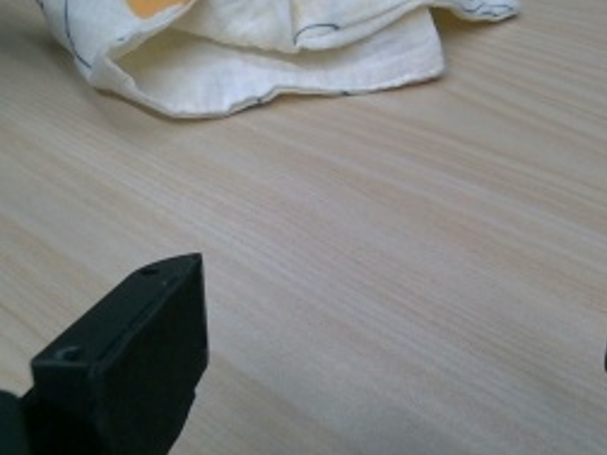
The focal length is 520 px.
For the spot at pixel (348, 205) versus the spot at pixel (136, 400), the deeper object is the spot at pixel (348, 205).
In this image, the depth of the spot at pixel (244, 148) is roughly 20.4cm.
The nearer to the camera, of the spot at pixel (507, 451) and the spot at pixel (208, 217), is the spot at pixel (507, 451).
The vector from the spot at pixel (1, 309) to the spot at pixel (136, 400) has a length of 11.9cm.
